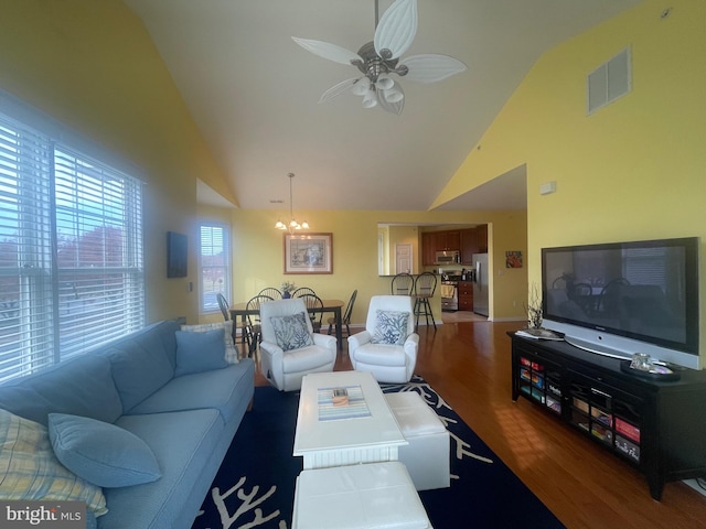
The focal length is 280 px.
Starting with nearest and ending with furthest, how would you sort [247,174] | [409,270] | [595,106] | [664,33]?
[664,33] < [595,106] < [247,174] < [409,270]

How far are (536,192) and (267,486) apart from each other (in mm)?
3497

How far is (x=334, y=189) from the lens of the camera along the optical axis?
5055 mm

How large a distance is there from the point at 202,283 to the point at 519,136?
5.34 meters

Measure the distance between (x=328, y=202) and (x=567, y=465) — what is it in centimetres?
485

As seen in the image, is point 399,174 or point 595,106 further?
point 399,174

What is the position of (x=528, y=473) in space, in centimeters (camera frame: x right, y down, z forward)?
(110, 131, 177)

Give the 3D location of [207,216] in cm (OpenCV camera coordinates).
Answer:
(-269, -89, 522)

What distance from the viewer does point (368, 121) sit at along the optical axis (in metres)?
3.64

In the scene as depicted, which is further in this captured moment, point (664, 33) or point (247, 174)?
point (247, 174)

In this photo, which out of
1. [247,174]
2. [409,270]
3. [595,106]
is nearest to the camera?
[595,106]

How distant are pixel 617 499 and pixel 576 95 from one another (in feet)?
9.87

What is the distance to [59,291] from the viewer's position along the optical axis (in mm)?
1721

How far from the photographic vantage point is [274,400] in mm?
2738

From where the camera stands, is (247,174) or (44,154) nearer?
(44,154)

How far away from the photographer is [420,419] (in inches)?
66.5

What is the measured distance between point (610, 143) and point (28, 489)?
370cm

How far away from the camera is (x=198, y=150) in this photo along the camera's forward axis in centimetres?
362

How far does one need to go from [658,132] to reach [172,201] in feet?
13.7

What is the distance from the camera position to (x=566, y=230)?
8.70 ft

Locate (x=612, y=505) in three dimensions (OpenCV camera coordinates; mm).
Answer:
(1415, 1313, 1534)

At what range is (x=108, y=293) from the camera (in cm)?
214

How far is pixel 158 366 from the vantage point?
2.04 metres
